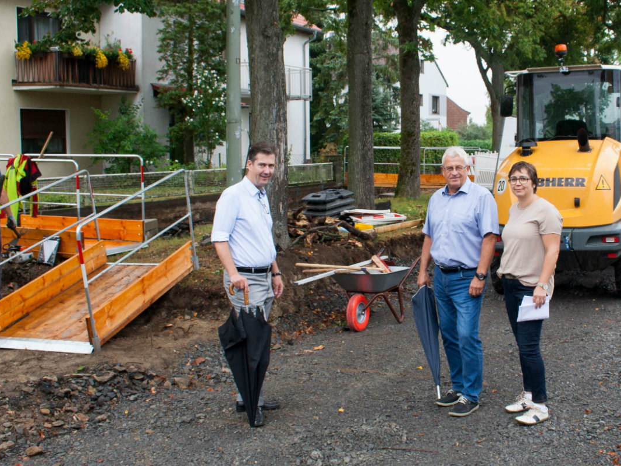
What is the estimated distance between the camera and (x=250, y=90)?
29.8ft

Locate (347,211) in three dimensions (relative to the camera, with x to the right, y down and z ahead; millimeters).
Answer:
(676, -396, 11791)

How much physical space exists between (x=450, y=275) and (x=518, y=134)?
5230 millimetres

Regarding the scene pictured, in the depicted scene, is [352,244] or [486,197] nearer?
[486,197]

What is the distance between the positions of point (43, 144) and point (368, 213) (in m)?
12.8

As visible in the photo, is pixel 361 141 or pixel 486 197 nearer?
pixel 486 197

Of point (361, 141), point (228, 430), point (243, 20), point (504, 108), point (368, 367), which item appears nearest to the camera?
point (228, 430)

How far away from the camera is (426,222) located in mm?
5151

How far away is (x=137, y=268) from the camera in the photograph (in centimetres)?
832

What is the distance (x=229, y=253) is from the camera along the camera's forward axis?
180 inches

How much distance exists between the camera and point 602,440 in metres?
4.38

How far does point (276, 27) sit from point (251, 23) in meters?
0.35

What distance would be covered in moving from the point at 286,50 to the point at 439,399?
2575 centimetres

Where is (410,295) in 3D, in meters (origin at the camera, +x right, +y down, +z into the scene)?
(1.46, 0.91, 9.49)

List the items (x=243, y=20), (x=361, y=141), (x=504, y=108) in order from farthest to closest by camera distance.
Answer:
1. (x=243, y=20)
2. (x=361, y=141)
3. (x=504, y=108)

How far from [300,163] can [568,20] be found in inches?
499

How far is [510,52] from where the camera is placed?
25.2 metres

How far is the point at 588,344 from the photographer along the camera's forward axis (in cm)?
670

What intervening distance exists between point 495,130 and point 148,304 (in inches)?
958

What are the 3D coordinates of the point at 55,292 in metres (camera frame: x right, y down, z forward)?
(-2.96, 0.69, 7.53)

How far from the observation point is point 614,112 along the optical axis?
8.97 meters

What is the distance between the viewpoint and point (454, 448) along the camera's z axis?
433 centimetres

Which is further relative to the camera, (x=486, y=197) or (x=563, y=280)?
(x=563, y=280)
